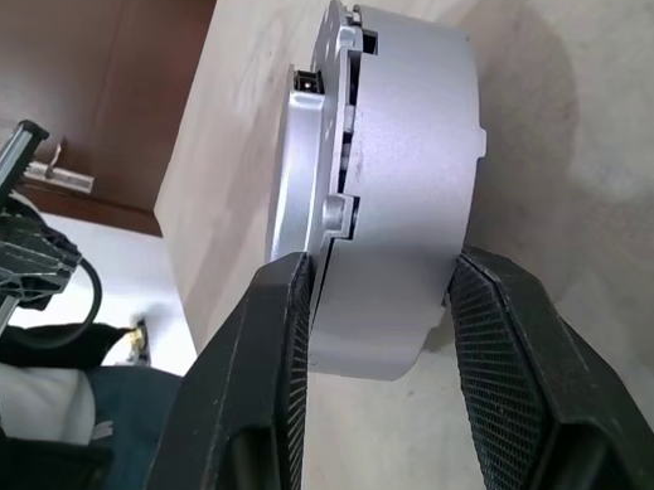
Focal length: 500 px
i need the depth for the housing wall at (x=410, y=124)
Answer in mm. 90
From the camera, how far is point (x=543, y=478), in mm? 62
Report the depth value at point (x=586, y=318). Answer in mm. 97
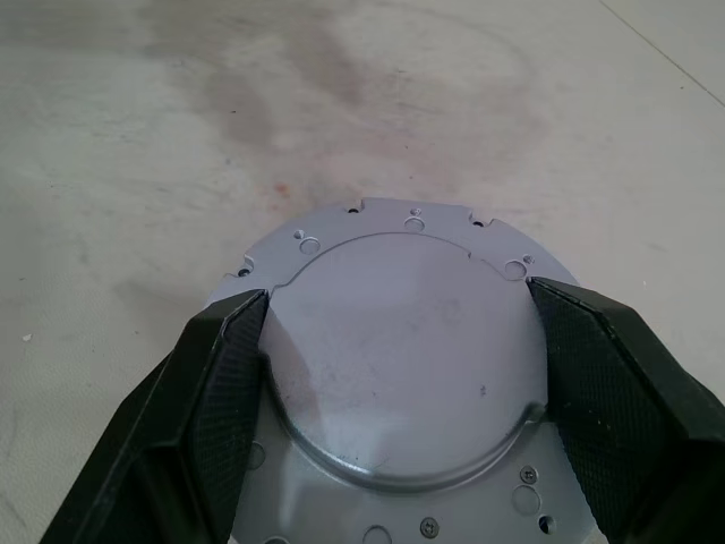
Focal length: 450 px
i need the depth for point (x=434, y=124)
Answer in mm. 194
From the camera, how far is the grey lid at (x=407, y=362), in mm? 90
Report the depth value at point (x=389, y=422). Answer in mm. 83
